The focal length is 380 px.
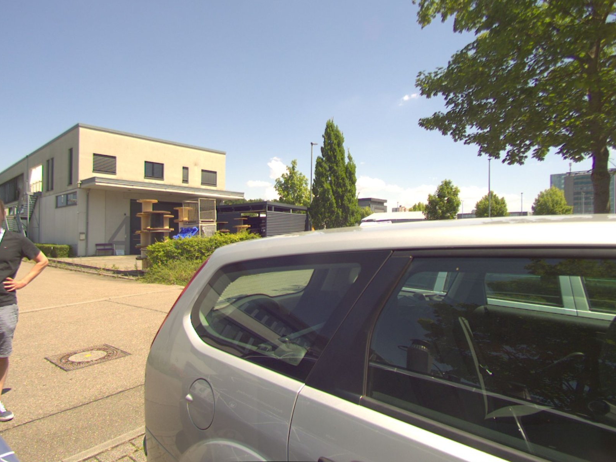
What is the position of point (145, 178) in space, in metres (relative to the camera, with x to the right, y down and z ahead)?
(-12.82, -4.04, 29.40)

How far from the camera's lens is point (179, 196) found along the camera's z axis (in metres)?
30.1

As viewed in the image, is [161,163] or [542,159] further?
[161,163]

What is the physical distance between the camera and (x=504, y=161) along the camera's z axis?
10.8 m

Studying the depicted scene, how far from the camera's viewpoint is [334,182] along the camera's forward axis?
26778 millimetres

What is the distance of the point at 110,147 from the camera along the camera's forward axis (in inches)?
1074

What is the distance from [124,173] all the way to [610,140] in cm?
2826

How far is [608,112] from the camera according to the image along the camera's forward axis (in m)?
7.84

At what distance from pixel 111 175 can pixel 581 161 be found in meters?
27.4

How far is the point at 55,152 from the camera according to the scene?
97.3 feet

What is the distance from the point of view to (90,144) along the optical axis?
86.1 ft

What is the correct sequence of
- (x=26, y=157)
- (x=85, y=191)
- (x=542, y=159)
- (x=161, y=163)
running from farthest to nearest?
(x=26, y=157) > (x=161, y=163) > (x=85, y=191) > (x=542, y=159)

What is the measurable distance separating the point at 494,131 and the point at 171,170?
88.3 feet

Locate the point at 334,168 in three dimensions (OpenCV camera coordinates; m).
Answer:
(1.77, -4.25, 27.01)

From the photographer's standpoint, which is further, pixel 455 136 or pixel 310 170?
pixel 310 170

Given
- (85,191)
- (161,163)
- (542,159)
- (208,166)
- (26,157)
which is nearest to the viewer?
(542,159)

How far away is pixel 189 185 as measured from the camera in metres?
32.2

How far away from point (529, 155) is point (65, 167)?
97.3 feet

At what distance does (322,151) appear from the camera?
27.9 m

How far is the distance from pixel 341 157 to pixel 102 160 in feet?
56.8

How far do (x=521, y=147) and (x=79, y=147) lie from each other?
26.5 m

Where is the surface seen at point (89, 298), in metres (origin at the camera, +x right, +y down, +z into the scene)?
(-5.29, 1.60, 8.92)

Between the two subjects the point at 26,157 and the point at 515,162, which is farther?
the point at 26,157
